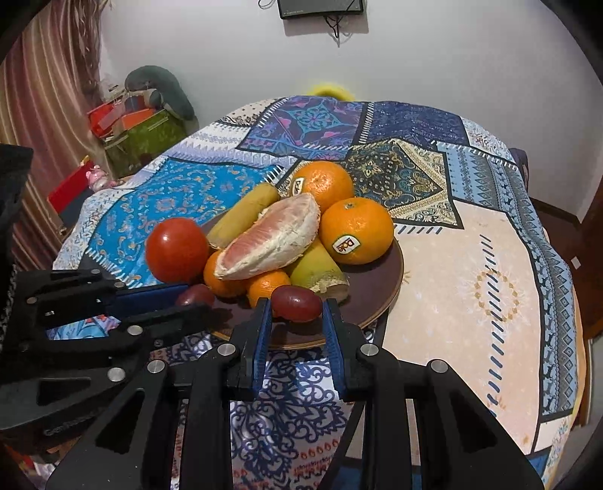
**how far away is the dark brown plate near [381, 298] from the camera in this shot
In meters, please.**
Maybe 0.15 meters.

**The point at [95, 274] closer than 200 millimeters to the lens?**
yes

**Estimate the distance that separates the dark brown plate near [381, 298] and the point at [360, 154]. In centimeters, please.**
The distance is about 26 centimeters.

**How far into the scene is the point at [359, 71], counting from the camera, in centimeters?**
Approximately 86 centimeters.

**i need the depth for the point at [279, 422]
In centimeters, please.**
I'd estimate 12 centimeters.

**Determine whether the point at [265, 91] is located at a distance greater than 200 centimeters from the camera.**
no

